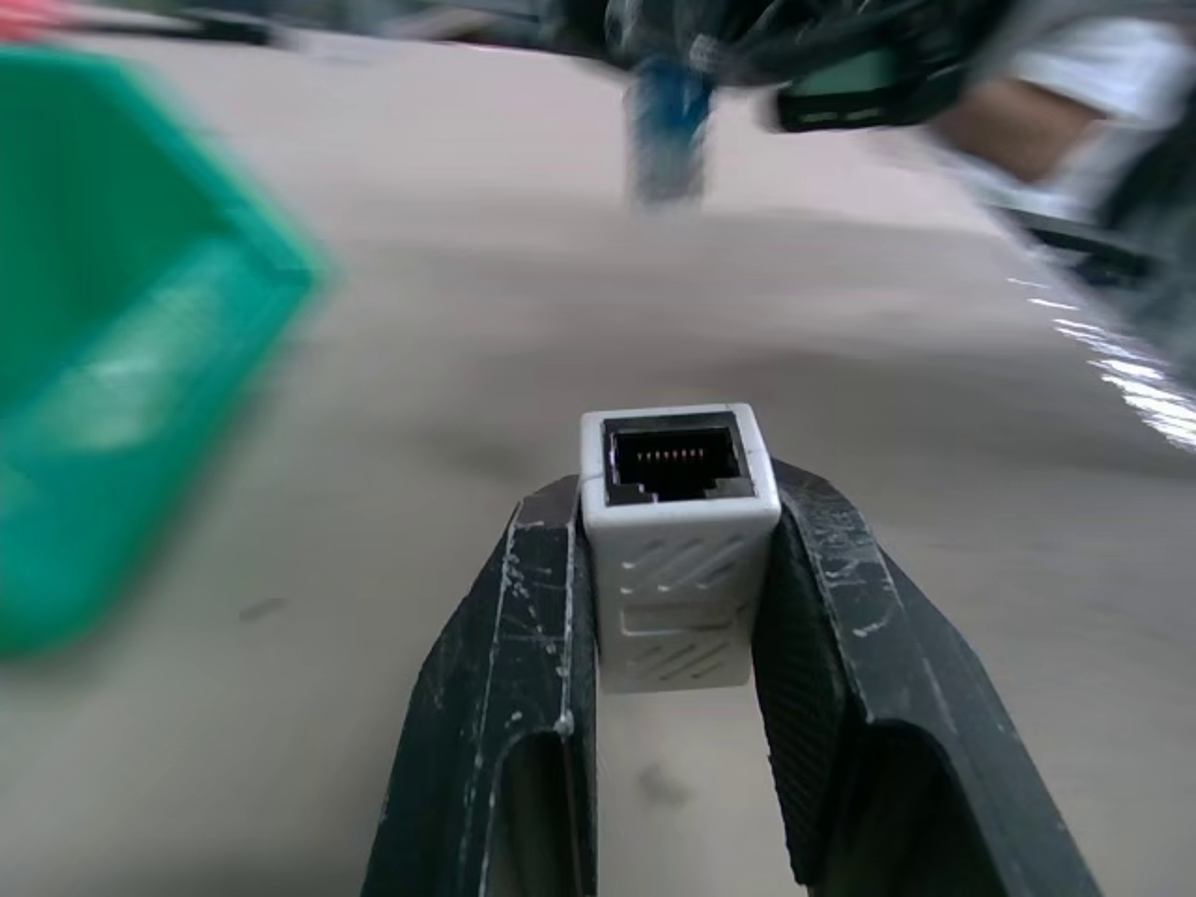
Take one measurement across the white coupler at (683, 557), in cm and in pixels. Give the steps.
Physical size ≈ 3.6 cm
Edge pixels: (674, 408), (692, 688)
Apparent size = √((692 − 674)² + (688 − 408)²) = 281 px
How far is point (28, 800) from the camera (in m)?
0.10
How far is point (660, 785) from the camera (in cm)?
10.2
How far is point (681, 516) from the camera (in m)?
0.08
